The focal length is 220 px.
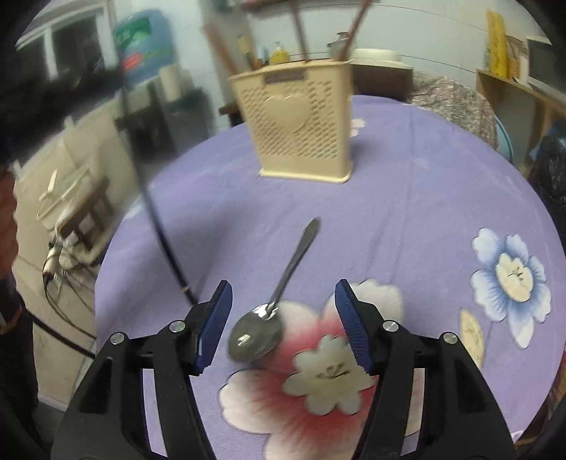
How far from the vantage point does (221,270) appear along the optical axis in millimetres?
210

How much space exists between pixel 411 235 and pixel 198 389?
24.3 centimetres

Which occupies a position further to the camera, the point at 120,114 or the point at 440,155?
the point at 120,114

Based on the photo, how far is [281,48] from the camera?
2.945 ft

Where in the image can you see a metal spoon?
(256, 336)

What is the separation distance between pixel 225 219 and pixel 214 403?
207 millimetres

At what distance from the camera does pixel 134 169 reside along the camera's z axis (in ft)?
3.193

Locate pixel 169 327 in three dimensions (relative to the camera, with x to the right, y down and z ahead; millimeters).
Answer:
(-46, 40, 72)

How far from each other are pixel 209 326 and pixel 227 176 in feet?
0.961

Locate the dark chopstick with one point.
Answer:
[159,226]

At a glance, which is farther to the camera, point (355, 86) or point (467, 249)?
point (355, 86)

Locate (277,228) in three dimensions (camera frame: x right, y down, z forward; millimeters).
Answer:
(-7, 0, 238)

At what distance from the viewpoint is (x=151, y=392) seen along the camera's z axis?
0.405ft

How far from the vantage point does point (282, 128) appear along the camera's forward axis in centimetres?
25.1

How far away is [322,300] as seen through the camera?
0.171m

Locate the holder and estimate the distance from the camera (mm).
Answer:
(297, 123), 236 mm

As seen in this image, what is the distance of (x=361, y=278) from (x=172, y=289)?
0.614ft

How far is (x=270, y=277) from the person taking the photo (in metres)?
0.196

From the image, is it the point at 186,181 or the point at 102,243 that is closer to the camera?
the point at 186,181

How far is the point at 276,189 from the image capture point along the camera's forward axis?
0.290 metres

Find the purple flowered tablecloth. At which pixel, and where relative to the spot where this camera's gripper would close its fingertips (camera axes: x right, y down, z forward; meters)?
(407, 194), offset (0.153, -0.079, 0.110)
